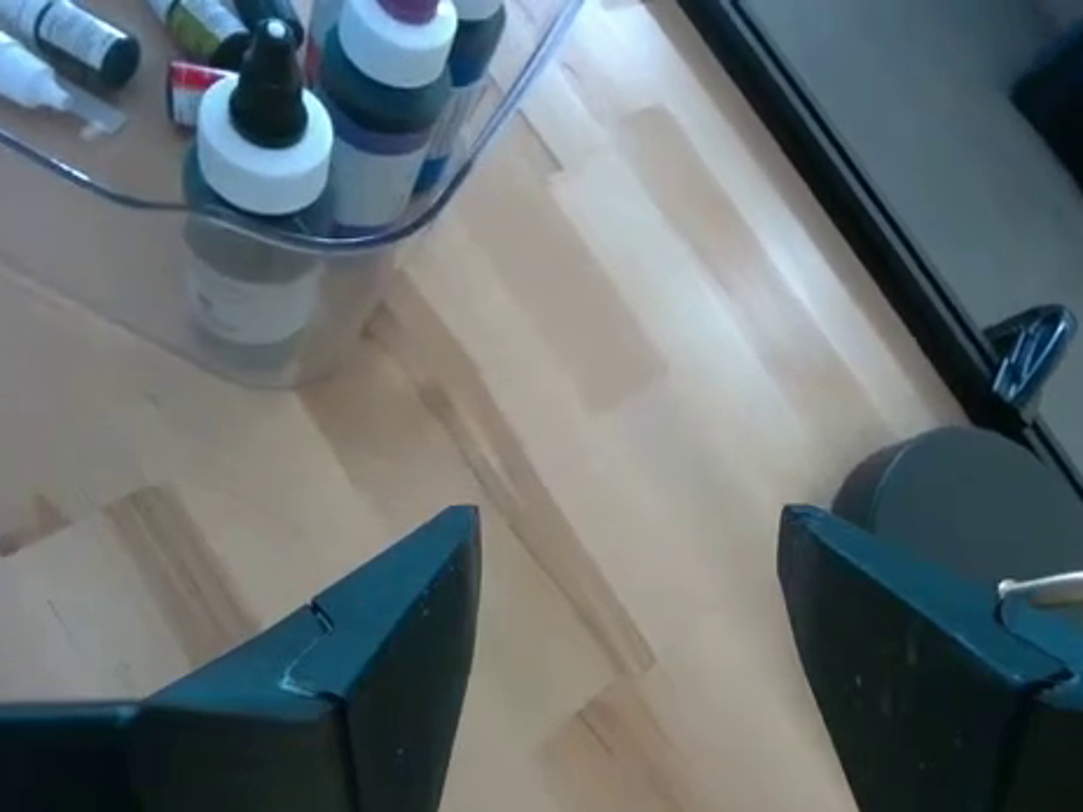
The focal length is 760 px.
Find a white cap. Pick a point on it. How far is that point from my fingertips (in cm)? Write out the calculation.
Where the fingertips would meet: at (650, 548), depth ≈ 10.9 cm
White cap: at (396, 50), depth ≈ 18.3 cm
Ahead = object depth - fingertip depth = 18.3 - 10.9 = 7.4 cm
Right of the fingertips ≈ -5.4 cm
Down from the fingertips ≈ -10.8 cm
Total distance = sqrt(ahead^2 + right^2 + down^2) = sqrt(7.4^2 + (-5.4)^2 + (-10.8)^2) = 14.2 cm
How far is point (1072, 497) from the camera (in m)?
0.34
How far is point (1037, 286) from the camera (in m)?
2.05
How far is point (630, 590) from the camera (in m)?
0.27
